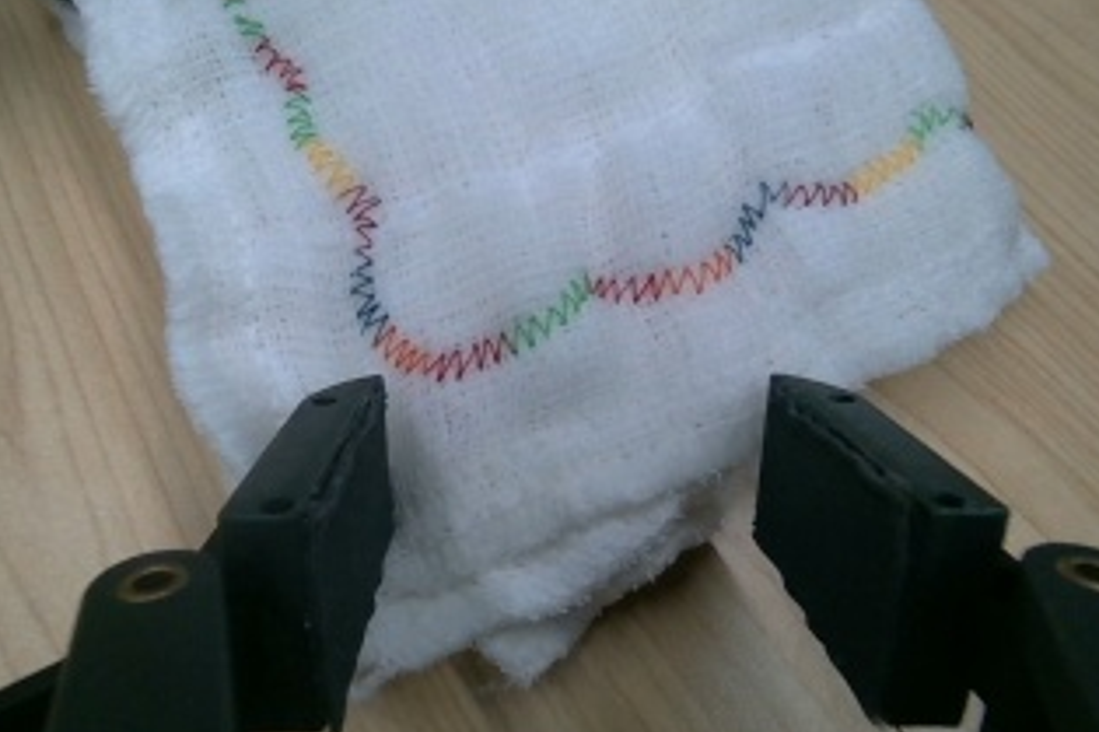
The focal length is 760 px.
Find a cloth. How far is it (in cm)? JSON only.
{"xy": [596, 169], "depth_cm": 11.3}
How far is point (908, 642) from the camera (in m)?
0.068
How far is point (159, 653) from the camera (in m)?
0.054
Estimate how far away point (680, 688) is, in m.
0.108
